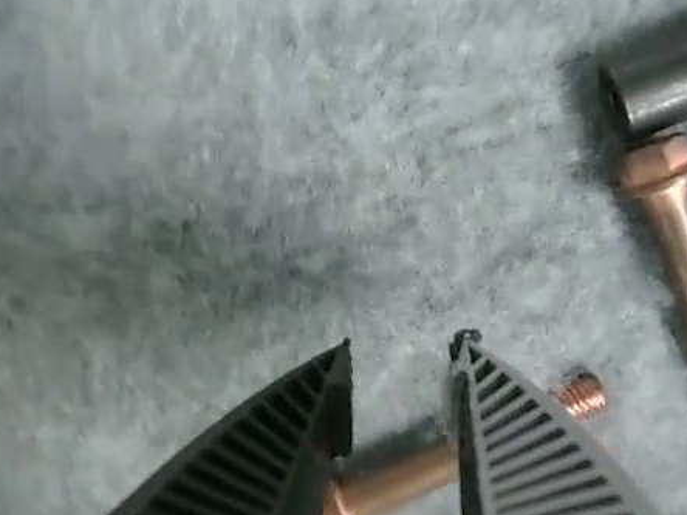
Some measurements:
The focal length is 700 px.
So how far away from us is the spot at pixel (641, 452) in this picture (cm)?
Answer: 15.6
Please report the distance between the lens and the spot at pixel (424, 234). Measure in cm.
Answer: 16.2
Quick one: depth of the spot at pixel (14, 475) (cm)?
Answer: 18.3
Give me the range from the camera to the spot at pixel (362, 20). Measure in cm.
Answer: 16.2
is the camera less than 8 cm away from the spot at pixel (373, 375)
Answer: No
What is the distance between the spot at pixel (652, 467) and the spot at pixel (373, 375), measured point to point (cm)?
Answer: 6.7
Checking: how far is the spot at pixel (652, 467) from my camera right now (cm)?
Answer: 15.6
